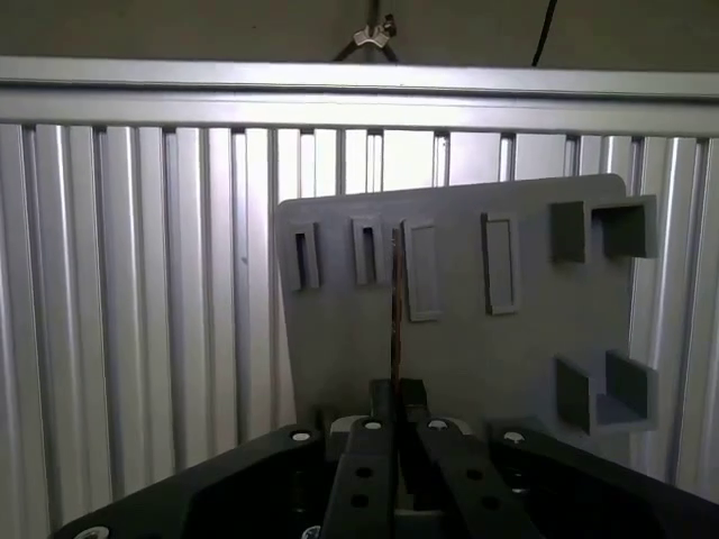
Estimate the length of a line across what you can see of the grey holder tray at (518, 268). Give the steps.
True span ≈ 20.8 cm
Edges: (285, 318), (628, 318)
Span in the image = 628 − 285 = 343 px
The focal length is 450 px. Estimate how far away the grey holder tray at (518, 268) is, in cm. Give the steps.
Distance from the camera = focal length × true span ÷ span in the image = 450 × 20.8 ÷ 343 = 27.3 cm
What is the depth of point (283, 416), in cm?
27.4
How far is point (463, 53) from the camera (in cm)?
97.6
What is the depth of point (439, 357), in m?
0.266
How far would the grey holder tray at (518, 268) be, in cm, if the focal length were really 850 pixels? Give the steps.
Distance from the camera = focal length × true span ÷ span in the image = 850 × 20.8 ÷ 343 = 51.5 cm
